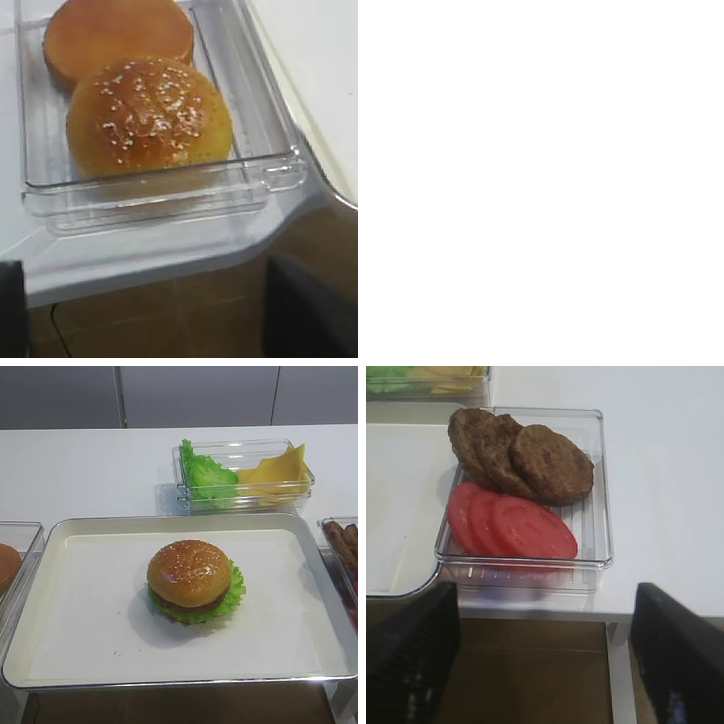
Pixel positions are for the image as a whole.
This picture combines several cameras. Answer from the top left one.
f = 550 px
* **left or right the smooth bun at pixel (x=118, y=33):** Left.
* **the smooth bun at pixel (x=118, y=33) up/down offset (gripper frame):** Up by 1.4 inches.
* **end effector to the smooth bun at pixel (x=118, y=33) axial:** 10.1 inches.
